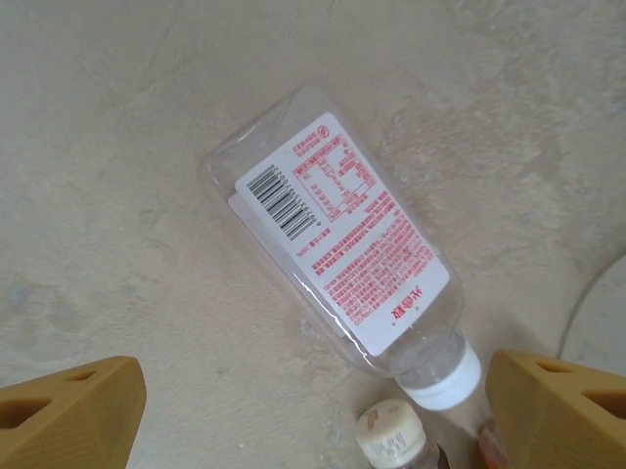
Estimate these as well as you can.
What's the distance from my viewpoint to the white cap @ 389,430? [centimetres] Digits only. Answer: 17.7
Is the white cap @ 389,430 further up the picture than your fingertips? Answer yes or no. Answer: No.
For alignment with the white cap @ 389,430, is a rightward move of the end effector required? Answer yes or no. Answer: Yes.
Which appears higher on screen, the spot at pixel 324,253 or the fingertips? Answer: The spot at pixel 324,253.
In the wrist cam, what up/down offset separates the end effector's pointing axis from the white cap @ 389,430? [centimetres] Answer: down 9.0
